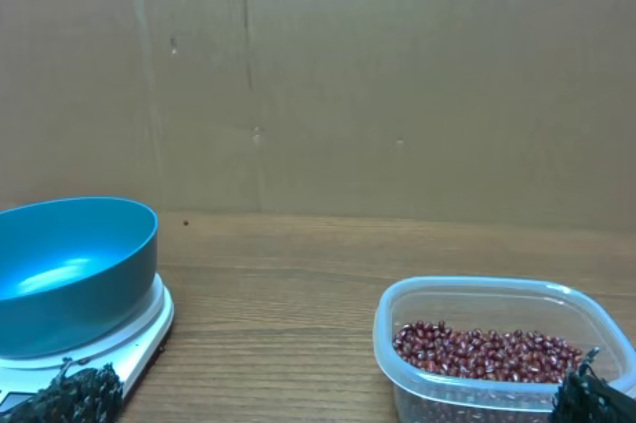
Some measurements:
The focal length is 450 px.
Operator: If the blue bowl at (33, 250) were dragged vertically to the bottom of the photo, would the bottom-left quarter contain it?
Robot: yes
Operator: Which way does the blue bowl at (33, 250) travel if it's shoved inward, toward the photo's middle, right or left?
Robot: right
